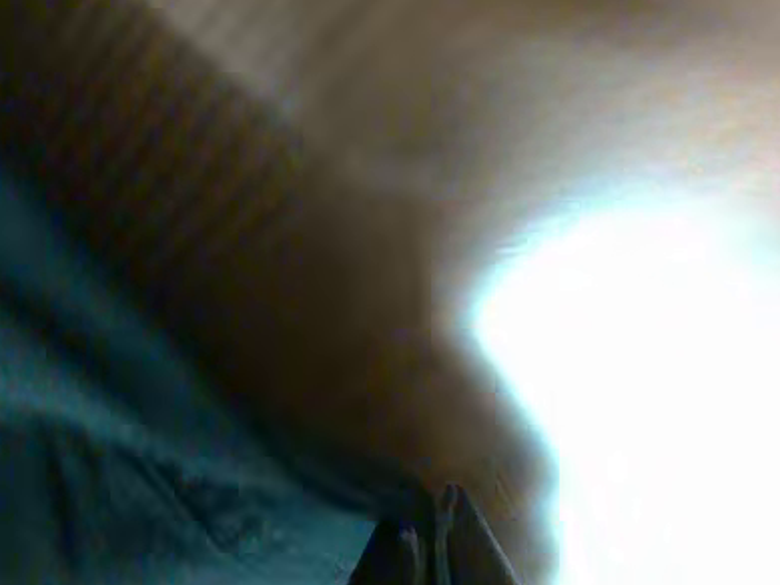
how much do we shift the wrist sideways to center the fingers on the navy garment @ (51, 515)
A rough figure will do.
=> Close to 8 cm left.
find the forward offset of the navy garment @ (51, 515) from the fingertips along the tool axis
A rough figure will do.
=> 3 cm more.
